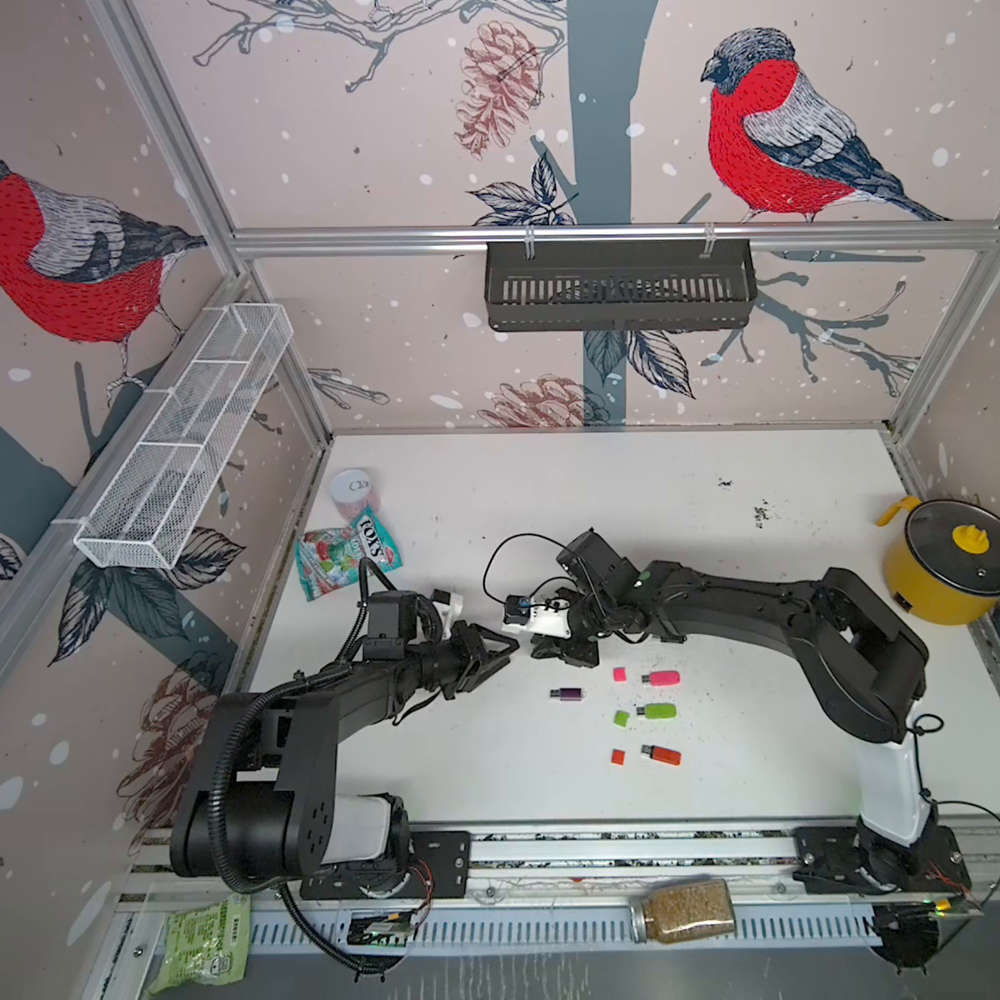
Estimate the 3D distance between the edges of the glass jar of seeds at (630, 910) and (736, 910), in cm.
11.8
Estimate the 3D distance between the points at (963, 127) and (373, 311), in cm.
95.3
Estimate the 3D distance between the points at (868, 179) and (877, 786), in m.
0.83
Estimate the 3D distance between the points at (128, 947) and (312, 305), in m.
0.92
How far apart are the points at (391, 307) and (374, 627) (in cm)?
59.0
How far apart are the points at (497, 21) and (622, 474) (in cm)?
71.9
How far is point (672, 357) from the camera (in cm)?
116.9
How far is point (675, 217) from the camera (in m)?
0.96
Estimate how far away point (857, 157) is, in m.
0.89
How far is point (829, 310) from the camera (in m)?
1.08
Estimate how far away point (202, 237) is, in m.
0.92
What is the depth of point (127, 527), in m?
0.70
